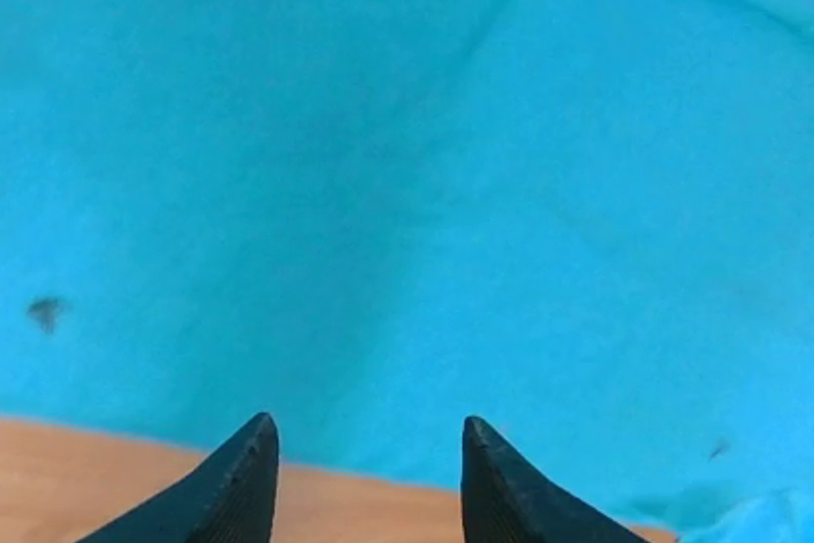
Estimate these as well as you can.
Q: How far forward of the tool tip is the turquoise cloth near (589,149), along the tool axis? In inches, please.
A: 6.6 in.
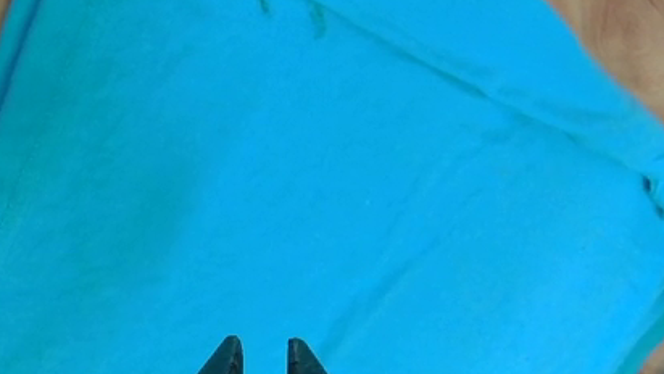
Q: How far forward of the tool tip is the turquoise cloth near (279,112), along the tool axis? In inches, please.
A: 4.1 in.
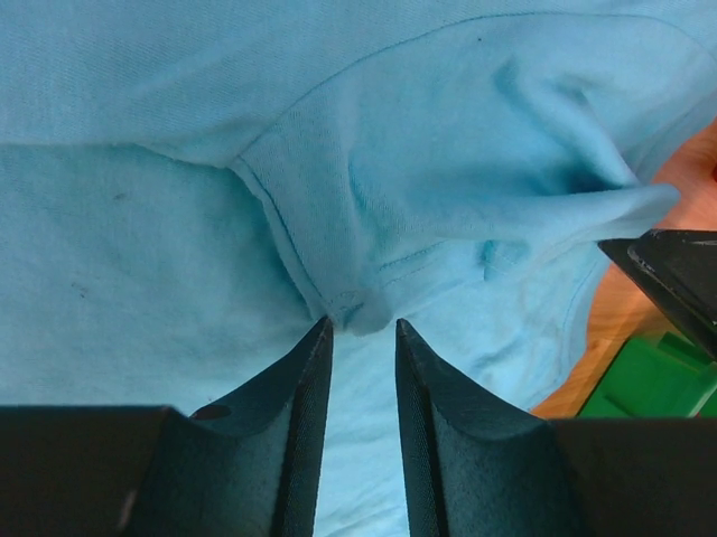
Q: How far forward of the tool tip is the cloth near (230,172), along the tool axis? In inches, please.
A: 0.2 in.
